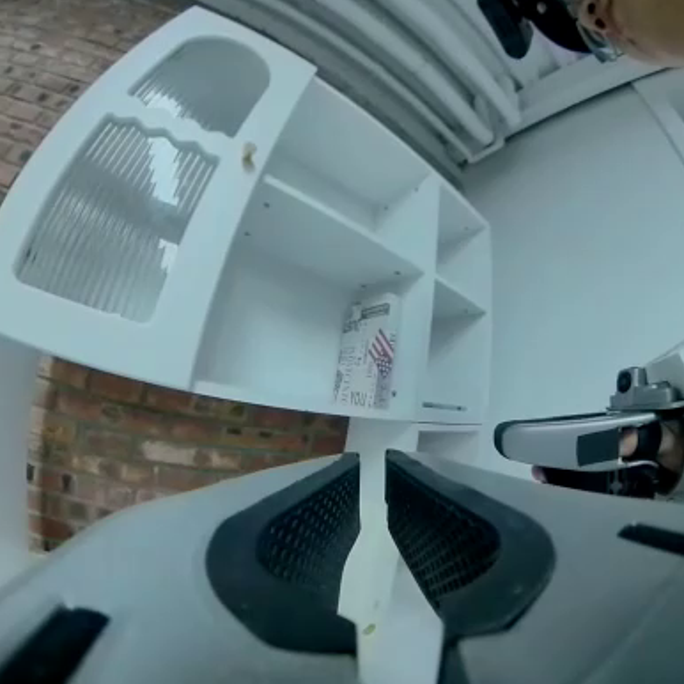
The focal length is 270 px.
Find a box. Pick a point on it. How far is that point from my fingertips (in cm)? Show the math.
Where the fingertips would meet: pixel (378, 443), depth: about 11.0 cm
Box: pixel (367, 349), depth: about 59.4 cm
Forward = object depth - fingertip depth = 59.4 - 11.0 = 48.4 cm
Right of the fingertips: about 0.9 cm
Down from the fingertips: about 1.4 cm
Distance = sqrt(forward^2 + right^2 + down^2) = sqrt(48.4^2 + 0.9^2 + 1.4^2) = 48.4 cm
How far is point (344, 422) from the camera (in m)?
0.75
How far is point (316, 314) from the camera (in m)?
0.67
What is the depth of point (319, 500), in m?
0.08
